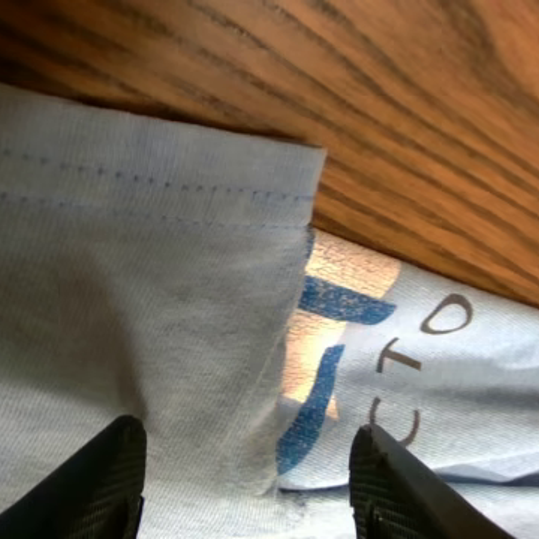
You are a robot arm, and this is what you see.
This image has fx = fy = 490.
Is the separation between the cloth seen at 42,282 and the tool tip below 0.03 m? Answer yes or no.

no

